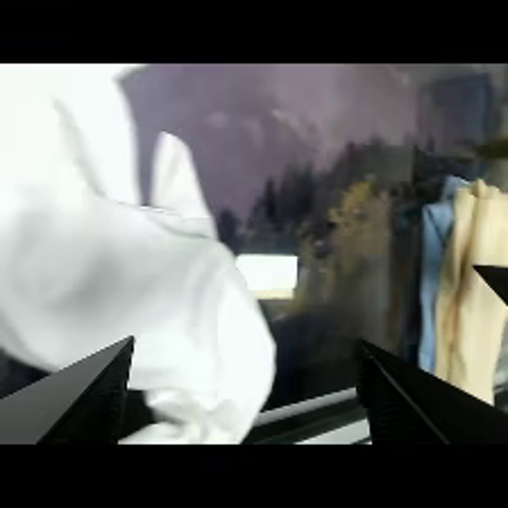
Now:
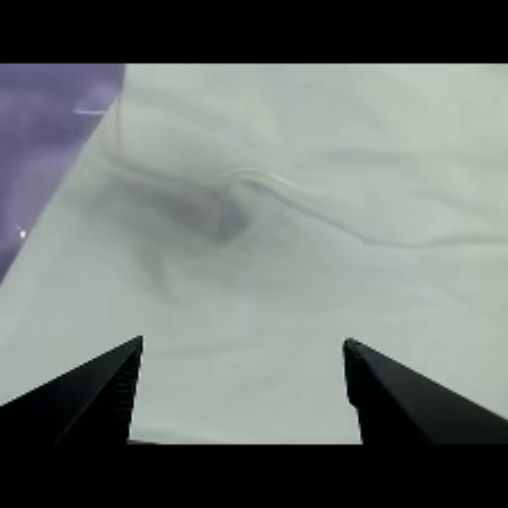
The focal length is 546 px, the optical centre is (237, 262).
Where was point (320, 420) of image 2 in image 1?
out of view
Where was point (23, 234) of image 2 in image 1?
out of view
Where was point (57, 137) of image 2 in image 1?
out of view
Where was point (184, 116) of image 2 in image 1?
out of view
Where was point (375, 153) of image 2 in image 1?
out of view
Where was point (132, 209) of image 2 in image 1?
out of view
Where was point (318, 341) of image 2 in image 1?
out of view
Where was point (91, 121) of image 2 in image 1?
out of view
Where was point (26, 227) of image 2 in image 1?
out of view
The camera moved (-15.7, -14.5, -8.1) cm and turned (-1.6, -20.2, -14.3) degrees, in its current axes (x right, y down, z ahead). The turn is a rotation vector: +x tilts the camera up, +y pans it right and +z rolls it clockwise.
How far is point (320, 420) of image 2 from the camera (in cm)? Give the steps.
Same point in image 1: out of view, so can't triangulate
Depth: about 41.3 cm
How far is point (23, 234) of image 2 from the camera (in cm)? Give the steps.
Same point in image 1: out of view, so can't triangulate
Depth: about 30.5 cm
